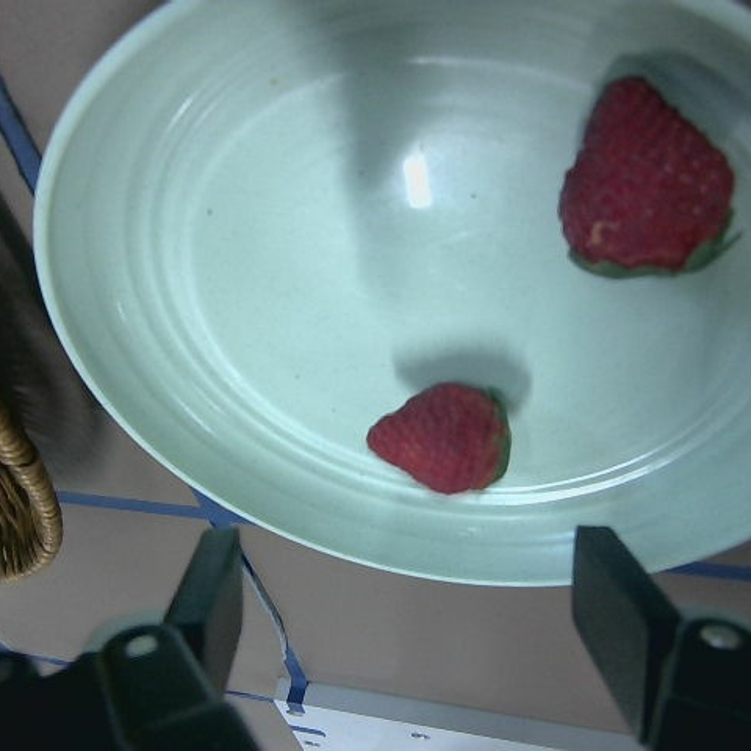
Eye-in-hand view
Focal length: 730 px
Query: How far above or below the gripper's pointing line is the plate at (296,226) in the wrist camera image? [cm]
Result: up: 6.9
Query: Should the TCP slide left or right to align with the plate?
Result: left
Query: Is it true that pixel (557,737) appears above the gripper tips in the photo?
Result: no
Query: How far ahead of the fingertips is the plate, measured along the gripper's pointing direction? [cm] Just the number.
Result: 2.5
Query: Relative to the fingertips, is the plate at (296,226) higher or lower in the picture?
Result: higher
